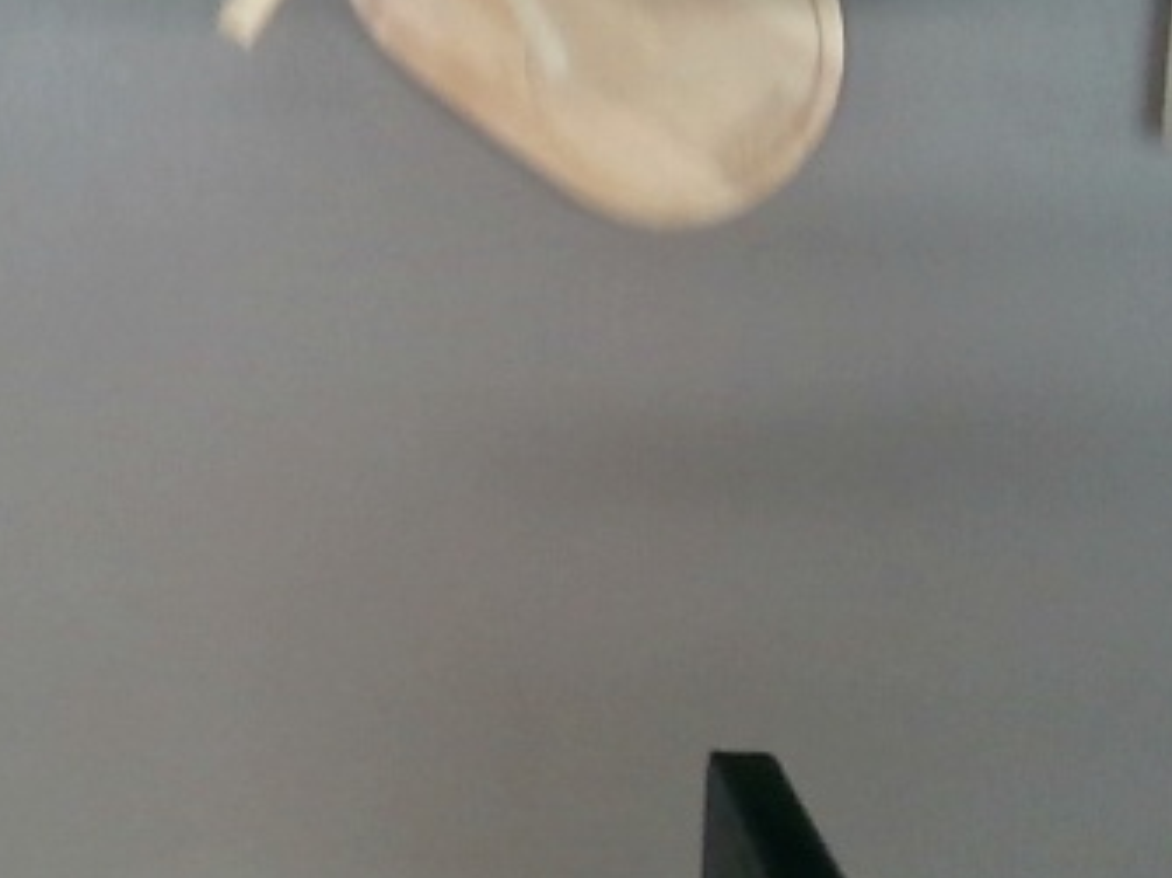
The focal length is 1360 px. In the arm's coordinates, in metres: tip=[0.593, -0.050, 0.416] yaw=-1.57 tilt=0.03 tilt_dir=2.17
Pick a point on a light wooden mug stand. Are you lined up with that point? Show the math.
Light wooden mug stand: pixel (652, 57)
Where the gripper would land: (389, 363)
Error right in the picture ≈ 0.110 m
Error up in the picture ≈ 0.125 m
Picture right, in the arm's axes = (cos(yaw), sin(yaw)) = (cos(-1.57), sin(-1.57)) = (0.001, -1.000)
Picture up, in the arm's axes = (-sin(yaw), cos(yaw)) = (1.000, 0.001)
Move = error right · picture right + error up · picture up = 0.110 · (0.001, -1.000) + 0.125 · (1.000, 0.001) = (0.125, -0.110) m
Goal = tip + move = (0.593, -0.050) + (0.125, -0.110) = (0.718, -0.160) m
Length of the move = √(0.125² + (-0.110)²) = 0.167 m
Lined up (within 0.02 m)? 0.167 ≥ 0.02, so no
